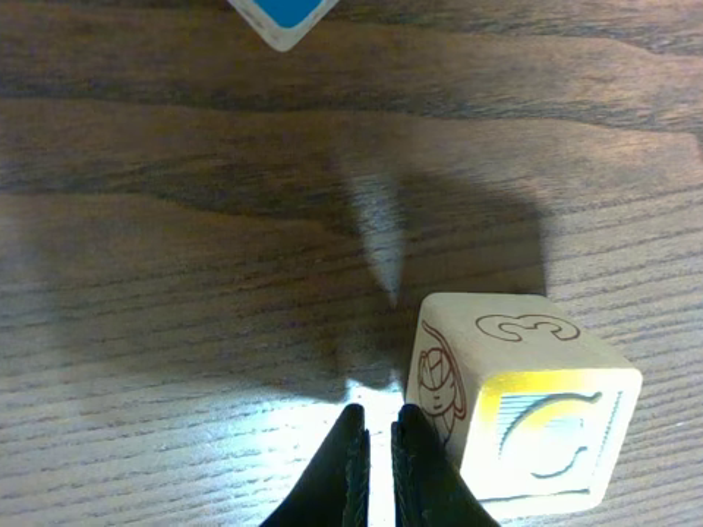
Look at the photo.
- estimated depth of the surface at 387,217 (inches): 3.6
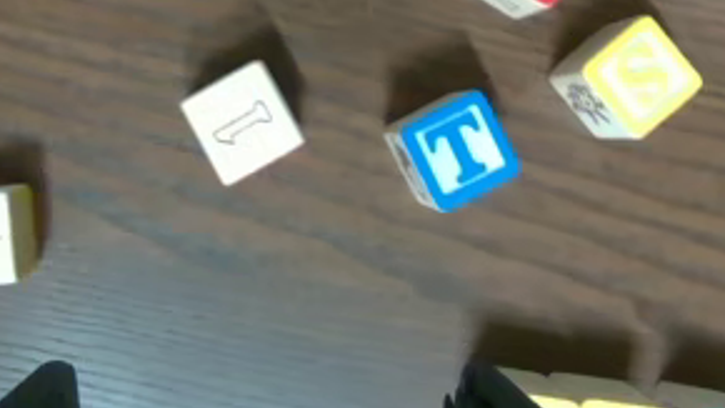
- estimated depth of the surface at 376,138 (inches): 11.5
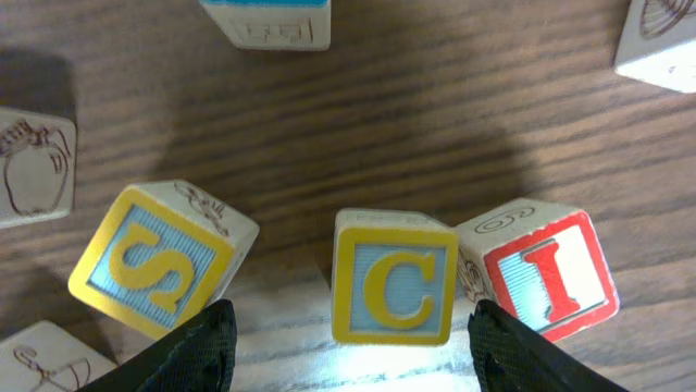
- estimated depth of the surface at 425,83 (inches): 4.4
